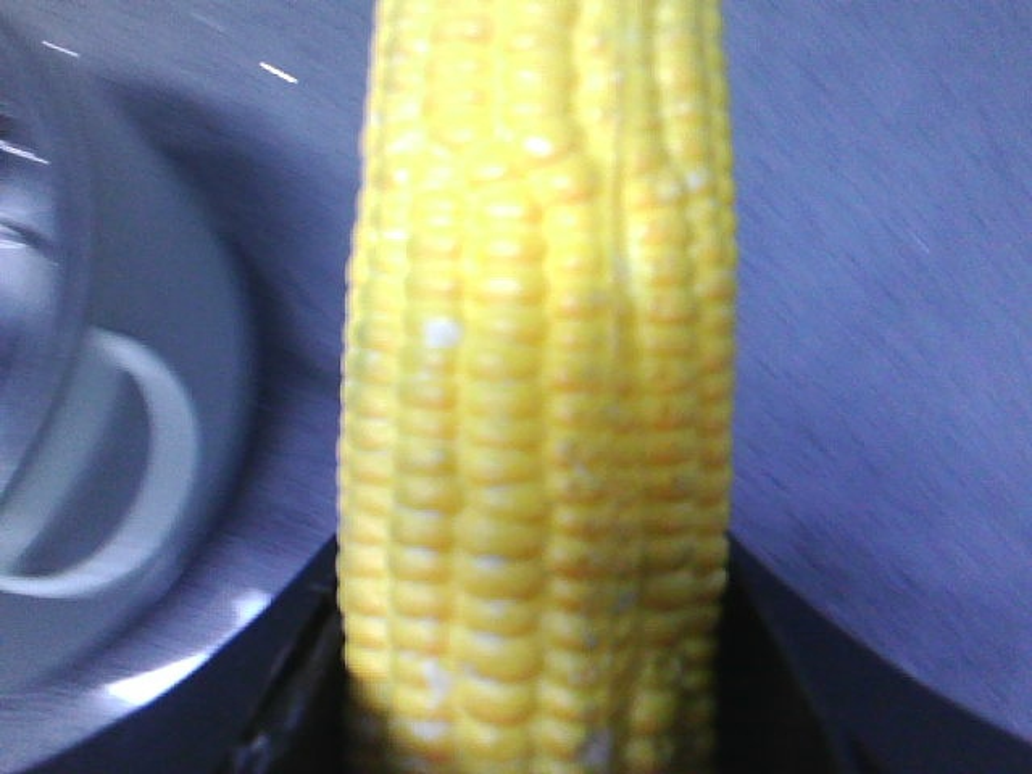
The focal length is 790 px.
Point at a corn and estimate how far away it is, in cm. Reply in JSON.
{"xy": [536, 439], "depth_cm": 7.8}
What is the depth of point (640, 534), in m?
0.08
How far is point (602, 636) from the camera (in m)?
0.08
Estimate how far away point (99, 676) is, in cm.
31.0
